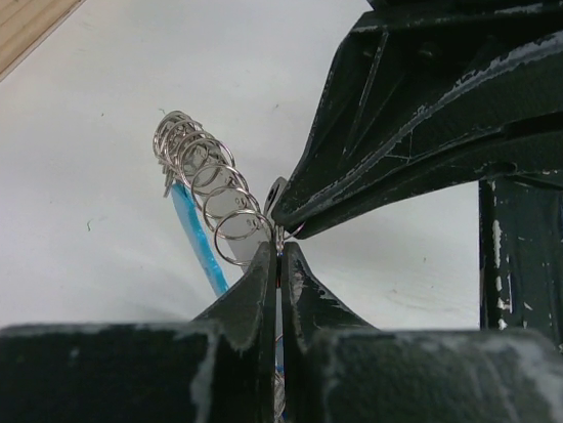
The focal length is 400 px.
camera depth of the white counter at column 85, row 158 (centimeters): 34.9
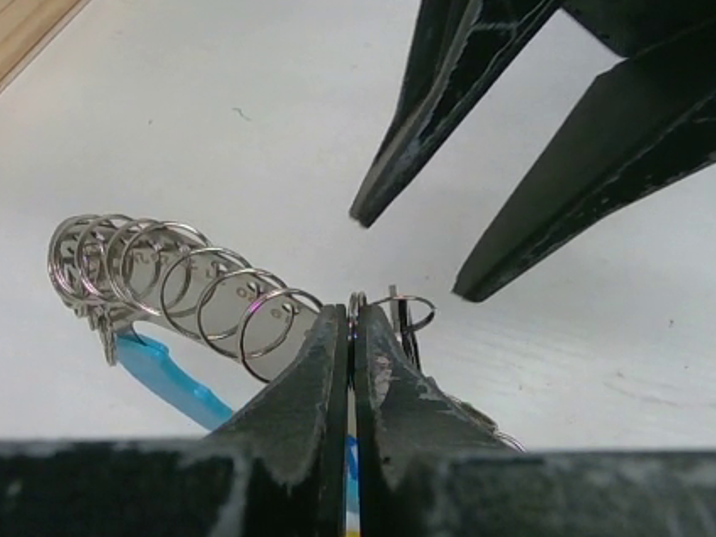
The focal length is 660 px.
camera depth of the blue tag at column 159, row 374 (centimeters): 20.4
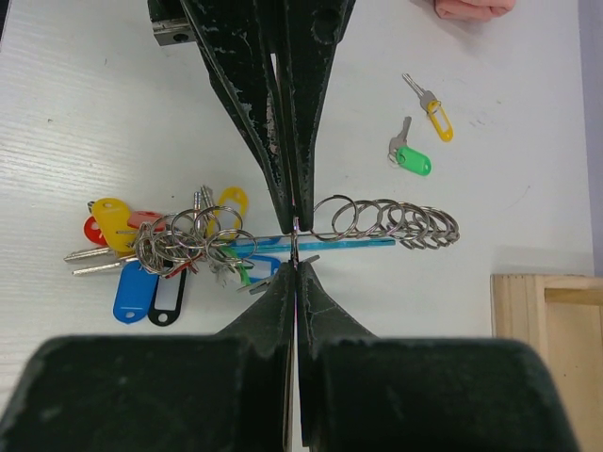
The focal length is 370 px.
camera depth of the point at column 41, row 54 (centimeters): 24.2
